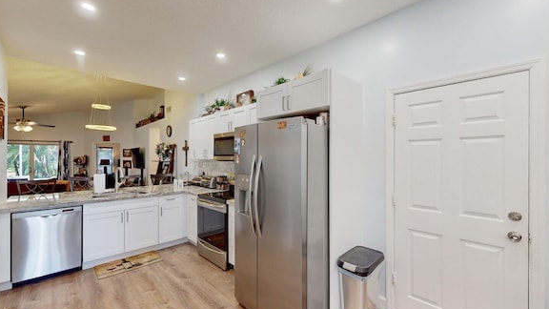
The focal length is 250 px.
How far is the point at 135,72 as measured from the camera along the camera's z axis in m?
3.78

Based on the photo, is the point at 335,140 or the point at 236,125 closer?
the point at 335,140

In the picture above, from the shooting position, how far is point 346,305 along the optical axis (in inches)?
84.7

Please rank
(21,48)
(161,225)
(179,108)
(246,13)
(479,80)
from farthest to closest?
(179,108)
(161,225)
(21,48)
(246,13)
(479,80)

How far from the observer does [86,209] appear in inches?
125

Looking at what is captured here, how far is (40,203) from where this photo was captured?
2.88 metres

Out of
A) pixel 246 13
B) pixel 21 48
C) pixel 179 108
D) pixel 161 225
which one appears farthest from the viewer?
pixel 179 108

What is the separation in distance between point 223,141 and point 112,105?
23.3 ft

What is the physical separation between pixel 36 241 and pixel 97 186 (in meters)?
0.93

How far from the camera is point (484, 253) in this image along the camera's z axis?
1923 millimetres

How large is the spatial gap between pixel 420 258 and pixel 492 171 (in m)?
0.92

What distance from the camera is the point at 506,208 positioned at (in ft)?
6.05

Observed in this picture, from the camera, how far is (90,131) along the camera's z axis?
962 cm

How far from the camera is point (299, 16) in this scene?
7.99ft

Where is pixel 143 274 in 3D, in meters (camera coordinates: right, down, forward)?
(-1.66, 1.51, 3.11)

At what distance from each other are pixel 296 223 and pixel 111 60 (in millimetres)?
3277

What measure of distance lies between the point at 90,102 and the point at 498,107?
31.2 ft

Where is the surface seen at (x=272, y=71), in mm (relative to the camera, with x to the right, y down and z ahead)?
(-39, -1200, 3640)

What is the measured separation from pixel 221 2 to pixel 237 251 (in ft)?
7.67

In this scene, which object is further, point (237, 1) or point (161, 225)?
point (161, 225)

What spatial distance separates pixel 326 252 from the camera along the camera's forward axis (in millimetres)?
2170

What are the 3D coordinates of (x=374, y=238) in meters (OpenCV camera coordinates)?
(0.98, 0.83, 2.49)

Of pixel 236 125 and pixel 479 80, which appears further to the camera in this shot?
pixel 236 125
